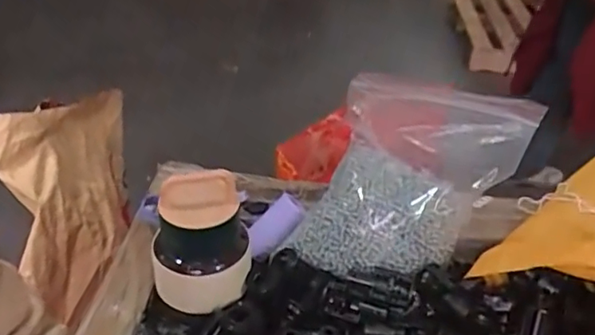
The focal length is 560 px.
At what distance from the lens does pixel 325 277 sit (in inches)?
18.60

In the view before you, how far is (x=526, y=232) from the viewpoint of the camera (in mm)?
438

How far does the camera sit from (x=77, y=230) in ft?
2.909

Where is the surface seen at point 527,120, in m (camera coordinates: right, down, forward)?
(0.194, -0.040, 0.475)

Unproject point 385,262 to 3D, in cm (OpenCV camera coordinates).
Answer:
(7.0, 7.5, 44.5)

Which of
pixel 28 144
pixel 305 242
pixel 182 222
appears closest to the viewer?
pixel 182 222

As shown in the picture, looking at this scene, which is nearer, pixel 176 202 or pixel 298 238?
pixel 176 202

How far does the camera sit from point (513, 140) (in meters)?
0.473

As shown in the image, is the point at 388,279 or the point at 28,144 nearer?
the point at 388,279

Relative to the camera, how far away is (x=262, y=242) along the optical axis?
0.538 m

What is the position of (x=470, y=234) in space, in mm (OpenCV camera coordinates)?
(161, 62, 523)

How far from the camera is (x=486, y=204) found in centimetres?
55.2

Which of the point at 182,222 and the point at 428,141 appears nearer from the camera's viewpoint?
the point at 182,222

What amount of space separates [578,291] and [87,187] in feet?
2.390

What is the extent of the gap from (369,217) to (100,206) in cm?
61.5

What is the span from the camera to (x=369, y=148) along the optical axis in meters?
0.490

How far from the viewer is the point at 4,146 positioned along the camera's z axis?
0.824m

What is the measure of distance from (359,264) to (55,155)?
23.47 inches

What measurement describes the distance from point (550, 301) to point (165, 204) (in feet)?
1.016

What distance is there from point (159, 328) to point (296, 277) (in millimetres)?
117

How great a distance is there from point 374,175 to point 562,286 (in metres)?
0.175

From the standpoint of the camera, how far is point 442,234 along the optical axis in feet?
1.465

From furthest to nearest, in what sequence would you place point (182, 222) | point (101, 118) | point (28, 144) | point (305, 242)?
point (101, 118) → point (28, 144) → point (305, 242) → point (182, 222)
